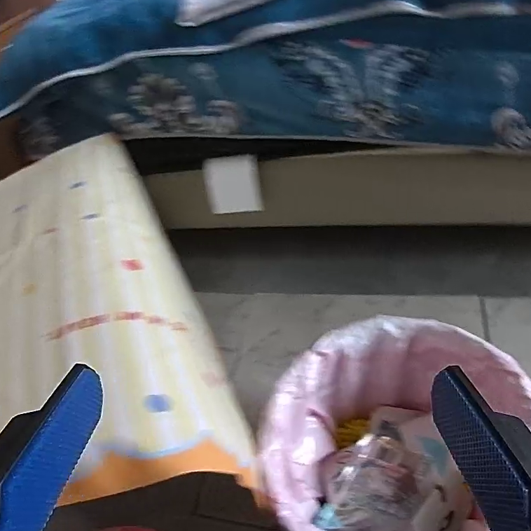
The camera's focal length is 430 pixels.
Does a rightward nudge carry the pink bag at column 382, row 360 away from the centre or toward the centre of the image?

away from the centre

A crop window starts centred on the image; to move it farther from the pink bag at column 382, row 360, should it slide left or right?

left

